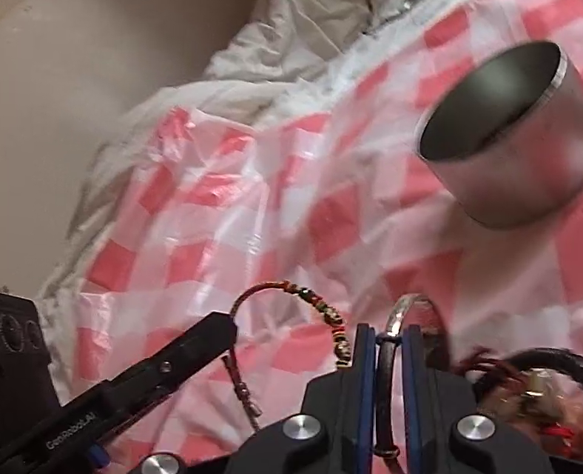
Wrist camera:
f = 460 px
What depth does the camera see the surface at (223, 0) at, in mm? Around 1062 millimetres
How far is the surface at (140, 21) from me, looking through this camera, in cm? Around 94.7 centimetres
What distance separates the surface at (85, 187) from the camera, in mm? Around 637 millimetres
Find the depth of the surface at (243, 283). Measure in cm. Around 47.2 centimetres
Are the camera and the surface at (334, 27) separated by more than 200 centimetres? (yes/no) No
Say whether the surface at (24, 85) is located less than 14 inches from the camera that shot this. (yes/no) No
